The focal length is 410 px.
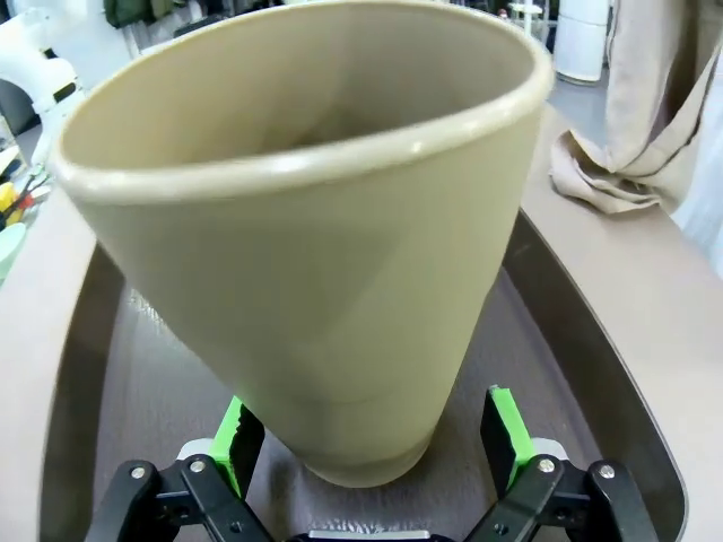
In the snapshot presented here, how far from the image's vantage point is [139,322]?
0.751 feet

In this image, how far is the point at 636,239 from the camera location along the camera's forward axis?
0.24 meters

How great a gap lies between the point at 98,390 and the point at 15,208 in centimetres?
73.4

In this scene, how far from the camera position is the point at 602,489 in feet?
0.24

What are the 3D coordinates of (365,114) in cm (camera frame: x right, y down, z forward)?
(0.0, -4.4, 10.3)

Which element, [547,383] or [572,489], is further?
[547,383]

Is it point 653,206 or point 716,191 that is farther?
point 653,206

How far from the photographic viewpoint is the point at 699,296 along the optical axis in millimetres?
206

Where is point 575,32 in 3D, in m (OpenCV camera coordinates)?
(1.436, -1.710, 2.201)

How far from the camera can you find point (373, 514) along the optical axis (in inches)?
5.89

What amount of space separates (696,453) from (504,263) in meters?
0.16

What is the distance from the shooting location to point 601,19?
2045 millimetres

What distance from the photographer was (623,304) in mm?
211

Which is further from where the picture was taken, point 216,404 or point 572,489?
point 216,404

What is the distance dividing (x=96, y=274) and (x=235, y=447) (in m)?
0.21

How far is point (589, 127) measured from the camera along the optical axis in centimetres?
201.3

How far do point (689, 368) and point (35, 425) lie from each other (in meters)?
0.40

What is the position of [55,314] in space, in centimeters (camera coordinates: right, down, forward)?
(-23.9, 2.6, 25.1)

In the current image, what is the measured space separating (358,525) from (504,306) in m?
0.13

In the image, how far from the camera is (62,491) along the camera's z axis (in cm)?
14.5

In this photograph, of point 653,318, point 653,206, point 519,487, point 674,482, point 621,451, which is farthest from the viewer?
point 653,206

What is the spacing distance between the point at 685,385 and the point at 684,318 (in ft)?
0.16

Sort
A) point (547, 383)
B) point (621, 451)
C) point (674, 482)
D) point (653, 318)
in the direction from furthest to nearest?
point (653, 318)
point (547, 383)
point (621, 451)
point (674, 482)
